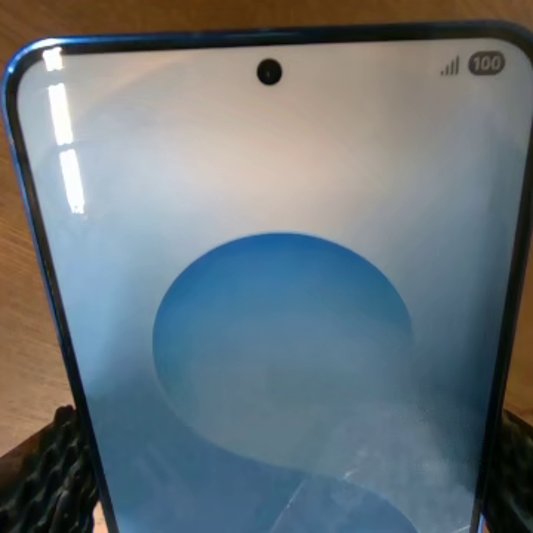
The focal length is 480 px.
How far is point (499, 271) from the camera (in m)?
0.073
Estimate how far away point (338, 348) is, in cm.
7.9
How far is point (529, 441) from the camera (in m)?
0.077
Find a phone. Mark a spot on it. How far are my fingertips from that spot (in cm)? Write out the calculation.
Where the fingertips would meet: pixel (289, 438), depth ≈ 9.5 cm
Phone: pixel (282, 175), depth ≈ 6.9 cm
Ahead = object depth - fingertip depth = 6.9 - 9.5 = -2.6 cm
Right of the fingertips ≈ -0.1 cm
Down from the fingertips ≈ -4.7 cm
Straight-line distance = sqrt(ahead^2 + right^2 + down^2) = sqrt((-2.6)^2 + (-0.1)^2 + (-4.7)^2) = 5.4 cm
